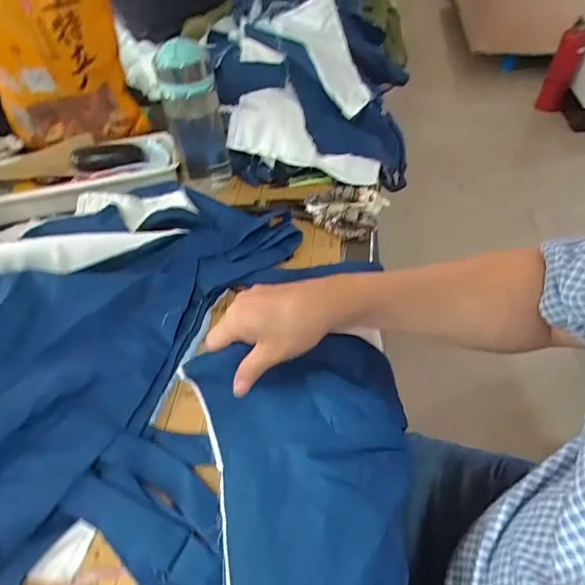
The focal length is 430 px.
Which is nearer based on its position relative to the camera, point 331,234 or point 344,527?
point 344,527

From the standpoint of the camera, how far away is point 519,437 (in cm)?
109.7

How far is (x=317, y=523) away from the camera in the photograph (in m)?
0.306

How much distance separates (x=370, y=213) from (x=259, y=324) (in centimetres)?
25.3

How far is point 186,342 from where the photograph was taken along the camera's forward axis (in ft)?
1.377

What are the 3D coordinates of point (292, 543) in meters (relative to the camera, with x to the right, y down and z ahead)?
(0.000, 0.176, 0.300)

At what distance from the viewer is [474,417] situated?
3.644 ft

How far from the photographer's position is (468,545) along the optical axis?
0.334 m

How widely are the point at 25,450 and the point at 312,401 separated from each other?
0.737ft

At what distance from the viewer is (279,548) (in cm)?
29.9

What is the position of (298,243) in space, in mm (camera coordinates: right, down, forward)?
(6, -58, 499)

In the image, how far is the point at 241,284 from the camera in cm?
45.7

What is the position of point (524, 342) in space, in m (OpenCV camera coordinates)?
(0.209, 0.045, 0.386)

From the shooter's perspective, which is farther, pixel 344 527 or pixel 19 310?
pixel 19 310

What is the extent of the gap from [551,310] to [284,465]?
0.804 ft

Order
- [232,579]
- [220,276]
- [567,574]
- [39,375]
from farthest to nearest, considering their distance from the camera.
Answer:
1. [220,276]
2. [39,375]
3. [232,579]
4. [567,574]

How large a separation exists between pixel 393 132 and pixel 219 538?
0.550m

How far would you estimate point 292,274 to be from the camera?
1.548 ft

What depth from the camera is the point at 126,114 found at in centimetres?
67.5

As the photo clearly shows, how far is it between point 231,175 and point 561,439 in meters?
1.029

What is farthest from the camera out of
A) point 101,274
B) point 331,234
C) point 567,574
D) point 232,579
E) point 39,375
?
point 331,234

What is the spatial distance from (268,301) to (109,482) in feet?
0.598

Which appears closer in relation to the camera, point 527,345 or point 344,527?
point 344,527
